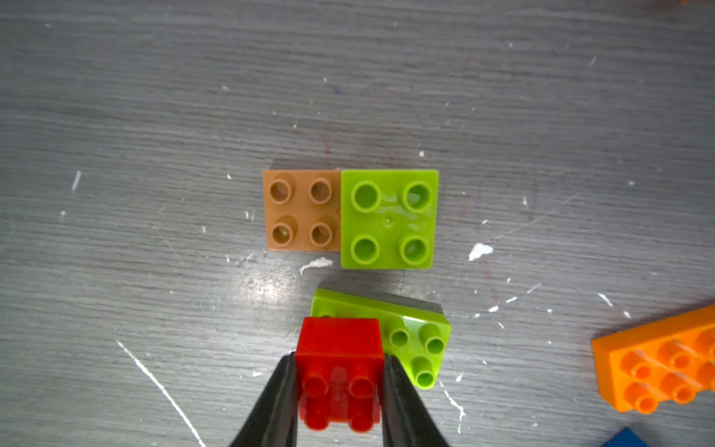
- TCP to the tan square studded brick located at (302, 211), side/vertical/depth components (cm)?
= left by 1.9, up by 4.8 and forward by 2.9
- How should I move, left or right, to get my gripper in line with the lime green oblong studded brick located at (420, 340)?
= right
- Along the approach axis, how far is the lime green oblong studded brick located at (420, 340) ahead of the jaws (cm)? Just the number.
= 1.5
